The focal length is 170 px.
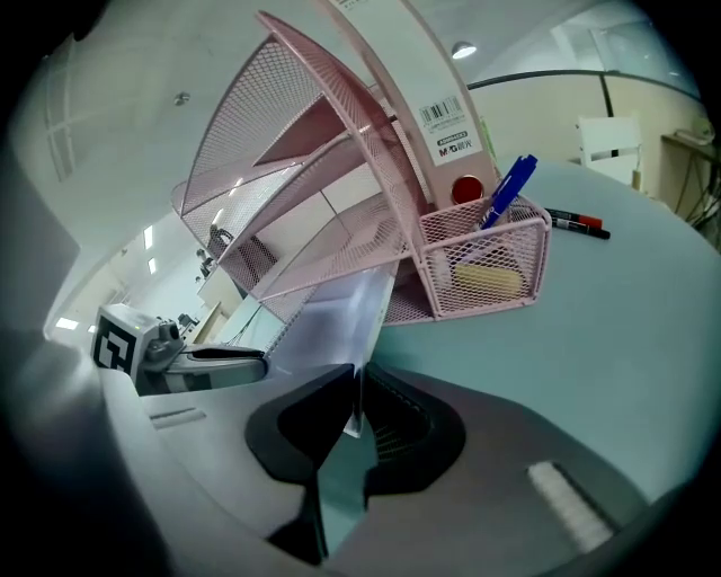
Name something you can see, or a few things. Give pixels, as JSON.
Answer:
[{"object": "mesh pen cup", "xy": [483, 265]}, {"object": "notebook", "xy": [337, 320]}]

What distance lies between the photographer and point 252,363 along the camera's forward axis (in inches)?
5.82

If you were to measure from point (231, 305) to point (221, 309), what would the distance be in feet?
0.363

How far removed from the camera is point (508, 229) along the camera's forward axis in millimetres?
82

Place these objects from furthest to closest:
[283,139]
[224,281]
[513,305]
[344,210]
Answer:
[224,281], [344,210], [283,139], [513,305]

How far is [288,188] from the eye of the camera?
104 millimetres

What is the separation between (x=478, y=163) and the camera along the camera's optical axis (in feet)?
0.349

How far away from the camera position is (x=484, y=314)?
0.130m

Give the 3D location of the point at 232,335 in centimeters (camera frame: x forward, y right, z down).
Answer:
(43.6, -40.3, 16.9)

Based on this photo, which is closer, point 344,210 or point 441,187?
point 441,187

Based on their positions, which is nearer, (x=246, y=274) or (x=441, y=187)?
(x=441, y=187)

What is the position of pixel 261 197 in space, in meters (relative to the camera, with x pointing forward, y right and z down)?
(0.250, -0.174, -0.144)

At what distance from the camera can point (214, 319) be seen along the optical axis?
3.976 feet

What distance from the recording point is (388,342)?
0.549ft

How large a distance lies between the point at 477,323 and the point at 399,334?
0.247 ft

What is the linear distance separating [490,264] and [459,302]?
0.044 metres

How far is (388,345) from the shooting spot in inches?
6.48

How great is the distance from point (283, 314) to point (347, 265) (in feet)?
0.548
